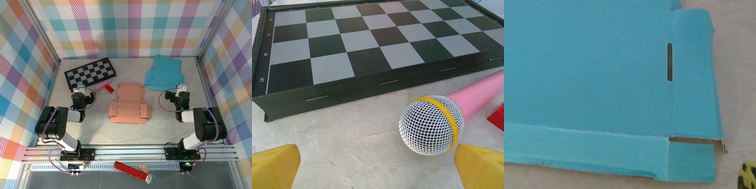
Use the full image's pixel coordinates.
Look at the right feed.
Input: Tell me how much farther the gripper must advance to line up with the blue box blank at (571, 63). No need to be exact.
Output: 0.12 m forward.
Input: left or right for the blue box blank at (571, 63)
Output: Going by the photo, left.
